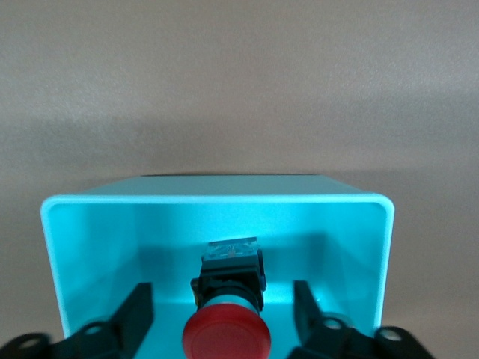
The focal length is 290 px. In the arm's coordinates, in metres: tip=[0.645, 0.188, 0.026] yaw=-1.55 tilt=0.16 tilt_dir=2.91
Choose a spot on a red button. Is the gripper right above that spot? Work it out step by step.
Red button: pixel (227, 334)
Going straight down, the gripper lands at: (223, 292)
Gap right in the picture ≈ 0.006 m
Gap up in the picture ≈ 0.011 m, after correcting for the viewing angle (in raw pixels, the point is below the landing spot)
Picture right, in the arm's axes = (cos(yaw), sin(yaw)) = (cos(-1.55), sin(-1.55)) = (0.021, -1.000)
Picture up, in the arm's axes = (-sin(yaw), cos(yaw)) = (1.000, 0.021)
Move = gap right * picture right + gap up * picture up = 0.006 * (0.021, -1.000) + 0.011 * (1.000, 0.021) = (0.011, -0.006) m
Target = tip + move = (0.645, 0.188) + (0.011, -0.006) = (0.656, 0.182) m
Length of the move = sqrt(0.011^2 + (-0.006)^2) = 0.013 m
Lined up (within 0.02 m)? 0.013 < 0.02, so yes
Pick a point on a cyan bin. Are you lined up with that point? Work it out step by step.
Cyan bin: pixel (217, 200)
Going straight down, the gripper lands at: (223, 292)
Gap right in the picture ≈ 0.002 m
Gap up in the picture ≈ 0.064 m
Picture right, in the arm's axes = (cos(yaw), sin(yaw)) = (cos(-1.55), sin(-1.55)) = (0.021, -1.000)
Picture up, in the arm's axes = (-sin(yaw), cos(yaw)) = (1.000, 0.021)
Move = gap right * picture right + gap up * picture up = 0.002 * (0.021, -1.000) + 0.064 * (1.000, 0.021) = (0.064, -0.001) m
Target = tip + move = (0.645, 0.188) + (0.064, -0.001) = (0.709, 0.187) m
Length of the move = sqrt(0.064^2 + (-0.001)^2) = 0.064 m
Lined up (within 0.02 m)? 0.064 >= 0.02, so no
